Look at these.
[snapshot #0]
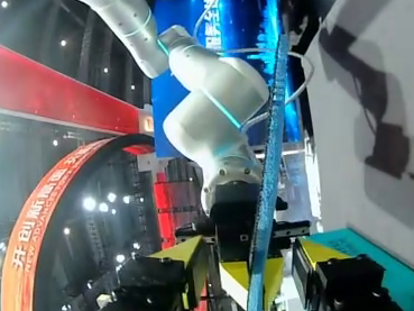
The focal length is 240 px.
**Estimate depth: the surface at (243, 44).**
87.3 inches

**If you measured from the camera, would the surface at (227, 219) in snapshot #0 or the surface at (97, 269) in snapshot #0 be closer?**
the surface at (227, 219) in snapshot #0

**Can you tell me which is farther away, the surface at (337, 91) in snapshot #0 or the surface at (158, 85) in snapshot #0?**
the surface at (158, 85) in snapshot #0

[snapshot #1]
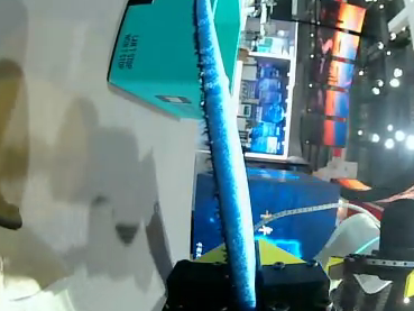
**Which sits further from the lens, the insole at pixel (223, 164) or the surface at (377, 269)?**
the surface at (377, 269)

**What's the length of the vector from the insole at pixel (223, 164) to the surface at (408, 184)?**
203.1 inches

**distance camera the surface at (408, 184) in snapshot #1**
133.4 inches

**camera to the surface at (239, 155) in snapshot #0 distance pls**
14.2 inches

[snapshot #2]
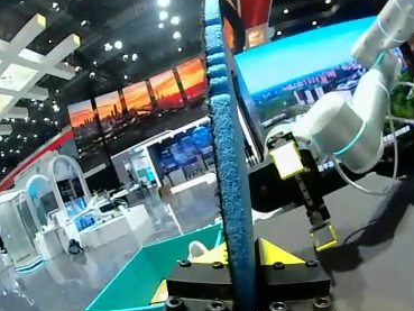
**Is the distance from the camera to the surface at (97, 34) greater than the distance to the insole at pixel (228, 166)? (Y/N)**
Y

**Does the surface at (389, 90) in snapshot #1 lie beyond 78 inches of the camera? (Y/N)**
Y

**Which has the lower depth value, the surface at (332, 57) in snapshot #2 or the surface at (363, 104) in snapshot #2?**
the surface at (363, 104) in snapshot #2

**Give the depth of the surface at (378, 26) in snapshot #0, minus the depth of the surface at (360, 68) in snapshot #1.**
-200.7 inches

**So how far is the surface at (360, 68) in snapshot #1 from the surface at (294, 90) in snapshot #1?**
83.2 inches

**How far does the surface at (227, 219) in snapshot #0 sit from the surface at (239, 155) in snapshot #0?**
6.0 inches

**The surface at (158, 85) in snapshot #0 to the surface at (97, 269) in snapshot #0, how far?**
178.4 inches

